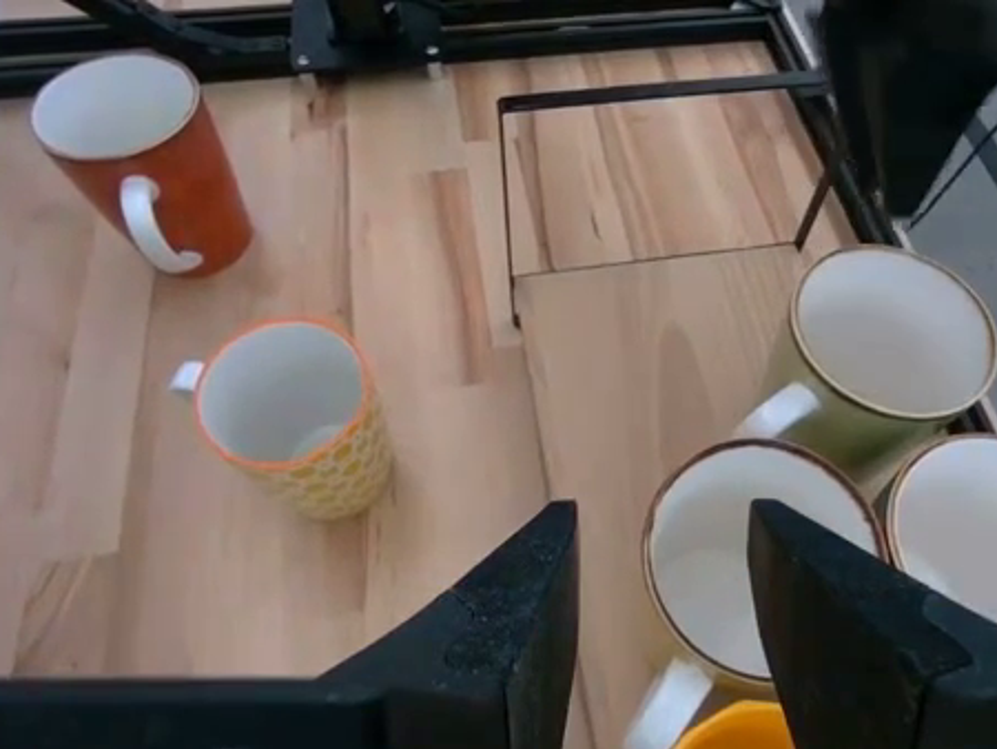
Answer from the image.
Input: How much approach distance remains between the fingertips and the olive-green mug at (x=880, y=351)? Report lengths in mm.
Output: 212 mm
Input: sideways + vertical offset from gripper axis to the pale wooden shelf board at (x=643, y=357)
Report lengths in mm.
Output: 14 mm to the right and 75 mm down
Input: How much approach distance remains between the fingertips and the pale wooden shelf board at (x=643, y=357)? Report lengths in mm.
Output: 335 mm
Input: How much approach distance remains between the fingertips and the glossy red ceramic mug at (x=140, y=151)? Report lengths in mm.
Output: 334 mm
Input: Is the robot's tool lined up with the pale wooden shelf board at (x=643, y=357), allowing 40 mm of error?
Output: no
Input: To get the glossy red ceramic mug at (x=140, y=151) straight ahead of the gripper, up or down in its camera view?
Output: up
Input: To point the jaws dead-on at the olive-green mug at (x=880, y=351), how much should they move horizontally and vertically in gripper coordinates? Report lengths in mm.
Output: 112 mm to the right and 34 mm down
